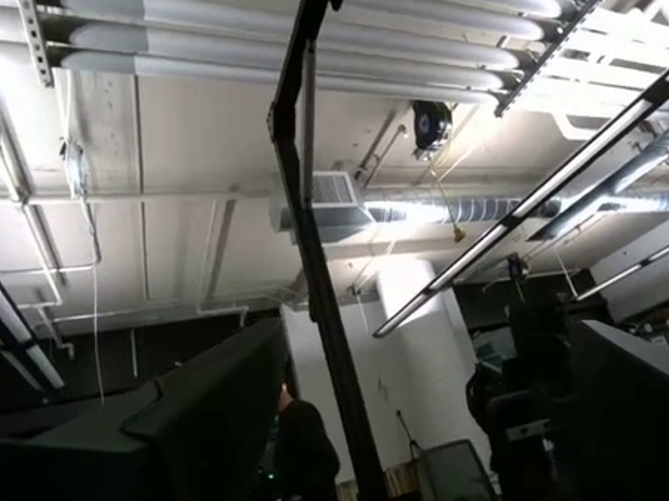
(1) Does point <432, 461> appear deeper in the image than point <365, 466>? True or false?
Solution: True
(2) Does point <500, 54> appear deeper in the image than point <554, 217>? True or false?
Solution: False
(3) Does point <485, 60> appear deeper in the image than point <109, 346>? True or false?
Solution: False
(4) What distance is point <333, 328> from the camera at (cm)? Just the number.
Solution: 84
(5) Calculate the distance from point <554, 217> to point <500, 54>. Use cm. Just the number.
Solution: 211
